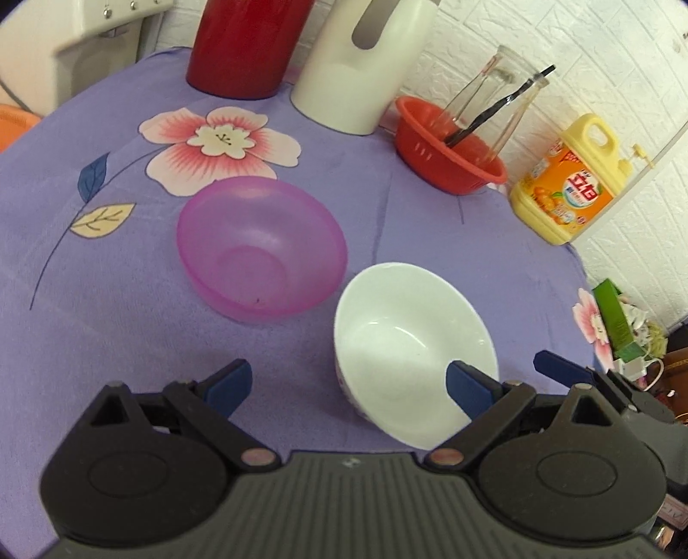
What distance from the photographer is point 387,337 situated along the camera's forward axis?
20.8cm

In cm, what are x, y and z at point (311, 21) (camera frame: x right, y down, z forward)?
(-6.3, -39.0, 35.0)

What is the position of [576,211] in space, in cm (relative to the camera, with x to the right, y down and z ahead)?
(37.2, -12.5, 43.6)

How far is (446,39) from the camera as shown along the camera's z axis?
14.36 inches

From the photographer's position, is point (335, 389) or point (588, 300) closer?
point (335, 389)

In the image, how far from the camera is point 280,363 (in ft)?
0.595

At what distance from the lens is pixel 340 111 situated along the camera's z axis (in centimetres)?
34.5

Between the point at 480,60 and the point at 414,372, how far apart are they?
0.470 metres

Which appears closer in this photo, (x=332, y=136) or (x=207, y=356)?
(x=207, y=356)

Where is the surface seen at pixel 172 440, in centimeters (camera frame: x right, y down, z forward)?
(-4.1, 3.5, 5.7)

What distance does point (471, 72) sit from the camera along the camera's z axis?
1.311ft

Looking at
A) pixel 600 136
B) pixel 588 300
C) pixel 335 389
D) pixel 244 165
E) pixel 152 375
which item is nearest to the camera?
pixel 152 375

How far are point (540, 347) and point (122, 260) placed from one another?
1.288 ft

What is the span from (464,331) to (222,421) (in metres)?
0.171

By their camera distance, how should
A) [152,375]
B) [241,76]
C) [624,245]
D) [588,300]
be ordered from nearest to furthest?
1. [152,375]
2. [241,76]
3. [588,300]
4. [624,245]

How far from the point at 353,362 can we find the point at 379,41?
0.317 meters

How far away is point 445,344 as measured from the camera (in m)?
0.210

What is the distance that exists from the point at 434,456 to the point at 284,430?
0.122m

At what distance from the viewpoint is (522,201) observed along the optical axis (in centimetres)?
46.8

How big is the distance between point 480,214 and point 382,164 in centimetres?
15.9

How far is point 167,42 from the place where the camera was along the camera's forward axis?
14.58 inches

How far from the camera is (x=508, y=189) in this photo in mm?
524

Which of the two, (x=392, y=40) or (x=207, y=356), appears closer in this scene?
(x=207, y=356)
